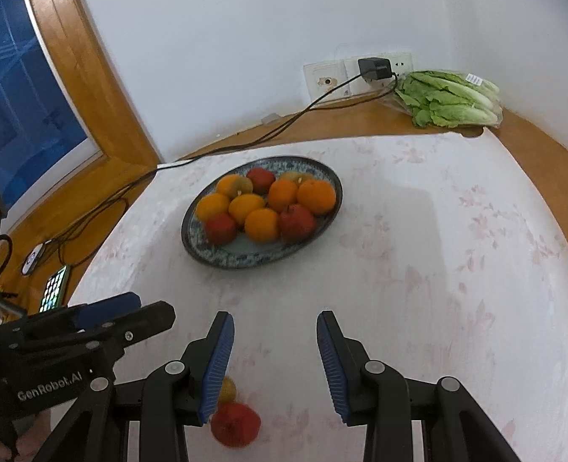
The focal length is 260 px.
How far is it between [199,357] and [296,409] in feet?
0.324

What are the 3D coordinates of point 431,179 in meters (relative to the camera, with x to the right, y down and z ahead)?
(0.164, -0.060, 0.255)

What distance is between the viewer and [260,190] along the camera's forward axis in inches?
11.07

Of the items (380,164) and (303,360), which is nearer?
(303,360)

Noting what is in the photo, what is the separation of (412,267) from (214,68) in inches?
17.76

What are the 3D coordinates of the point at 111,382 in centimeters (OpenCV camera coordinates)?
(-5.7, 4.8, 6.1)

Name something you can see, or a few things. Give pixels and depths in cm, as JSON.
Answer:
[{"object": "red fruit", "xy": [236, 424], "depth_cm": 11.7}, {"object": "patterned plate", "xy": [209, 258], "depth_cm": 23.6}, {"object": "tabletop", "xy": [466, 306], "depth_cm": 15.3}, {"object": "small yellow fruit", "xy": [228, 390], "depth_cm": 14.3}]

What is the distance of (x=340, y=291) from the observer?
194 mm

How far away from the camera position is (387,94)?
38.1 cm

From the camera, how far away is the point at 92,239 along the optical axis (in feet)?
1.231

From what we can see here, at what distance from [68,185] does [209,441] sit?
569 mm

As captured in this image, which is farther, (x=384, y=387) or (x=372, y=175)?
(x=372, y=175)

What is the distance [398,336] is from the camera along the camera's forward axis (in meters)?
0.156

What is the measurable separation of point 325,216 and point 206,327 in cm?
14.2

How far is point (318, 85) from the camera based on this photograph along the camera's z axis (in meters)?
0.463

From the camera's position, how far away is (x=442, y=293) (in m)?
0.167

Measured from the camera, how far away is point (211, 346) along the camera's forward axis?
0.087 metres

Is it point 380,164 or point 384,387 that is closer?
point 384,387
